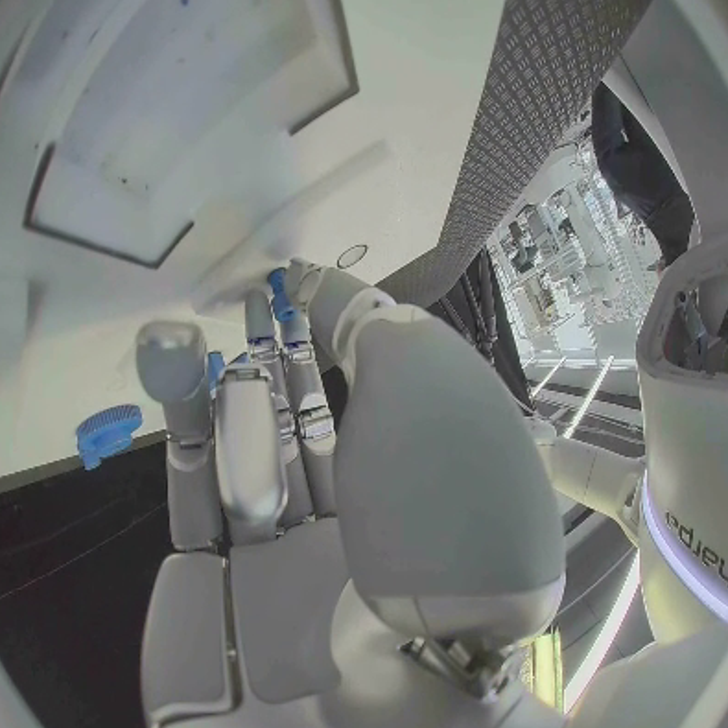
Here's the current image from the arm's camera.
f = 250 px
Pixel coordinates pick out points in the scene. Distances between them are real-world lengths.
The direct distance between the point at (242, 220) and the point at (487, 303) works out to 72.2 centimeters.
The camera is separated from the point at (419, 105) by 7.5 centimeters.
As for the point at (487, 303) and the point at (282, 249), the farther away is the point at (487, 303).
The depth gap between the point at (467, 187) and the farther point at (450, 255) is 14.9 centimeters.
